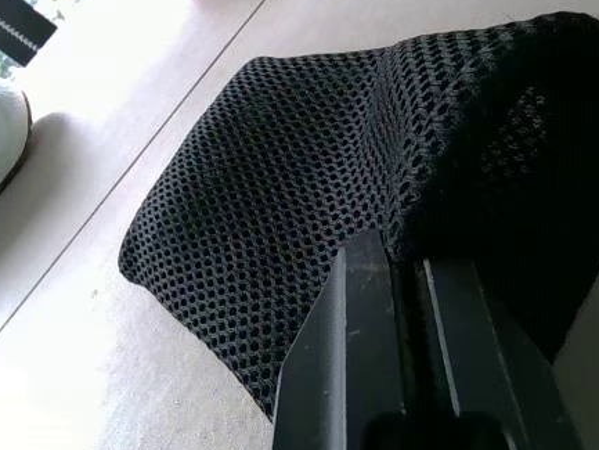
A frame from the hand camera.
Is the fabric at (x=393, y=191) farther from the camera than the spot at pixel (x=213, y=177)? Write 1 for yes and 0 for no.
0
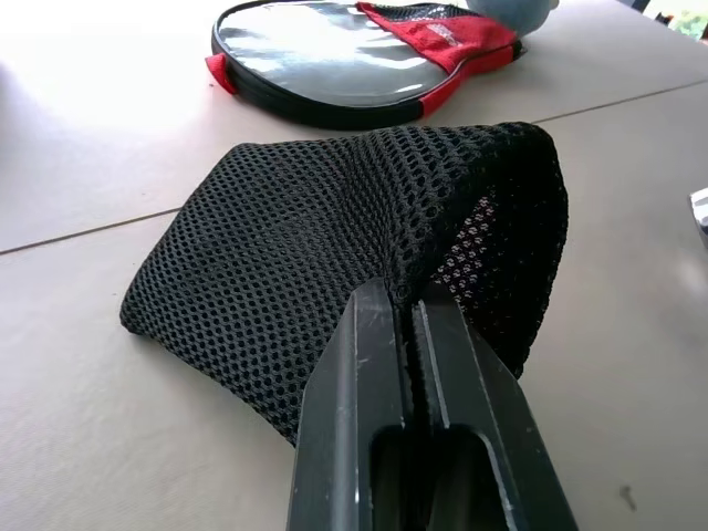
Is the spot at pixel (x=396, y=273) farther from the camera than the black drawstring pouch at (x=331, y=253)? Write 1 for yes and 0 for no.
0
